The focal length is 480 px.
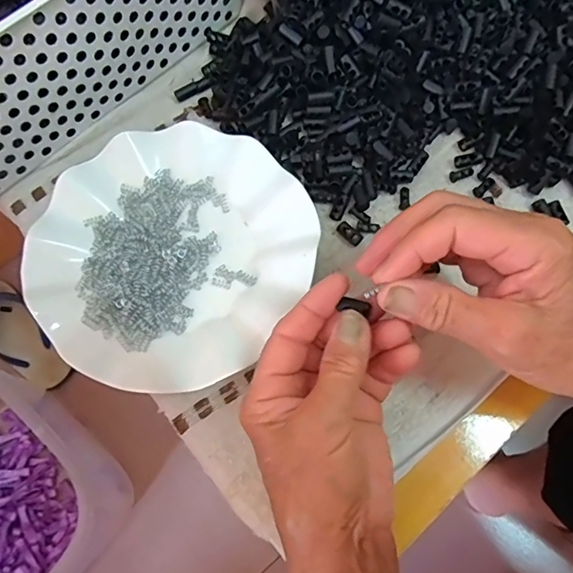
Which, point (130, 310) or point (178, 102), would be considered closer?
point (130, 310)

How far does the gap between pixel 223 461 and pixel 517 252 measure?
202 millimetres

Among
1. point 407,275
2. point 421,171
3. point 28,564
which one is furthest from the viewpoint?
point 28,564

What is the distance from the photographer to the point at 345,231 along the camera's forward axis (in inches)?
13.12

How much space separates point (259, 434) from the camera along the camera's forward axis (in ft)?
0.804

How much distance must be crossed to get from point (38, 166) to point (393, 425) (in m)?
0.311

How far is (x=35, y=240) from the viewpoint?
1.045ft

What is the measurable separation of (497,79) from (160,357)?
11.79 inches

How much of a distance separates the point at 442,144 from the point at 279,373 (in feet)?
0.721

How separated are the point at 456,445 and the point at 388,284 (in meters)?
0.509

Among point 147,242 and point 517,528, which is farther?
point 517,528

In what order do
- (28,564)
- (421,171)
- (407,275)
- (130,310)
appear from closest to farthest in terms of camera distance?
1. (407,275)
2. (130,310)
3. (421,171)
4. (28,564)

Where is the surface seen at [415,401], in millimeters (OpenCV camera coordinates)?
(80, 71, 299)

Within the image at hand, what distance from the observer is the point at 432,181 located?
34.9 centimetres

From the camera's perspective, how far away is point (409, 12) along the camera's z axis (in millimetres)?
336

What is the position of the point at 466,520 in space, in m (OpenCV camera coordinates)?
(0.267, 0.347, 0.716)

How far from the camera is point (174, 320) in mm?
314

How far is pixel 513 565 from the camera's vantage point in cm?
69.9

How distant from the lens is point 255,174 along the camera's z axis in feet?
1.113

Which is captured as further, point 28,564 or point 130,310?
point 28,564

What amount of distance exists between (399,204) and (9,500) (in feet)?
2.350

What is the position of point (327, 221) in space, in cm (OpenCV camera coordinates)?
(2.9, -4.7, 34.4)

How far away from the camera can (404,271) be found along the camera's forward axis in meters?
0.233
